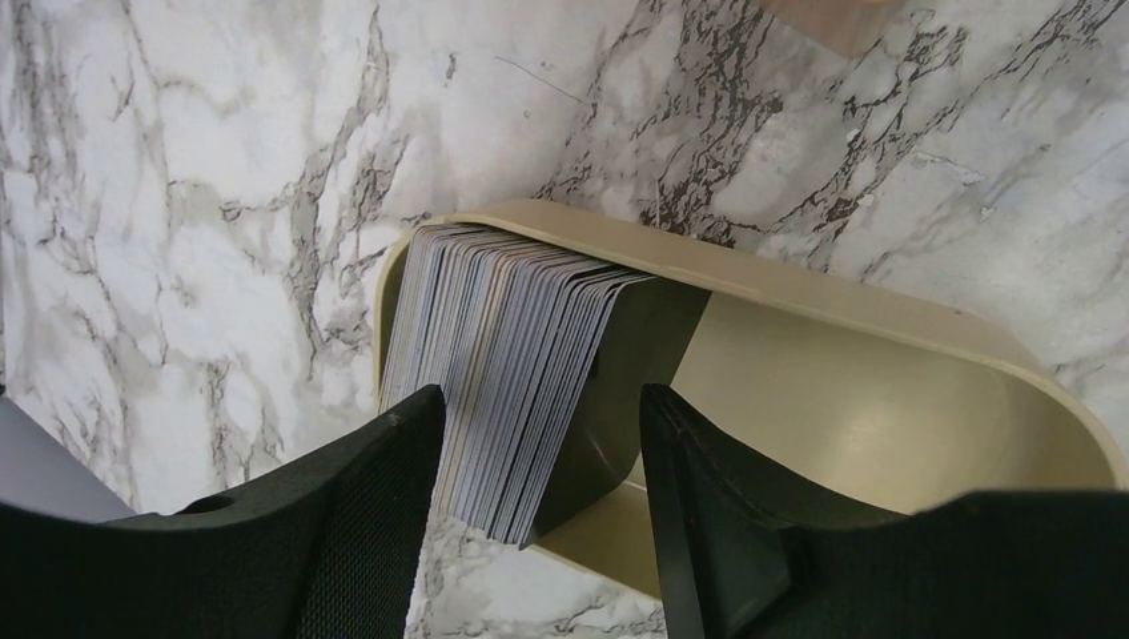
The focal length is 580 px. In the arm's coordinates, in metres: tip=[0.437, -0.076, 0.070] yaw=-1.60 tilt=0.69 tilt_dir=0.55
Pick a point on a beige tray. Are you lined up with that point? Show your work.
Beige tray: pixel (860, 380)
Where the gripper would land, going straight down: (541, 398)
Offset right in the picture ≈ 0.077 m
Offset up in the picture ≈ -0.002 m
Picture right, in the arm's axes = (cos(yaw), sin(yaw)) = (cos(-1.60), sin(-1.60)) = (-0.029, -1.000)
Picture up, in the arm's axes = (-sin(yaw), cos(yaw)) = (1.000, -0.029)
Move = offset right × picture right + offset up × picture up = 0.077 × (-0.029, -1.000) + (-0.002) × (1.000, -0.029) = (-0.004, -0.077) m
New position = tip + move = (0.437, -0.076) + (-0.004, -0.077) = (0.433, -0.153) m
Distance to move = √((-0.004)² + (-0.077)²) = 0.077 m
Lined up (within 0.02 m)? 0.077 ≥ 0.02, so no
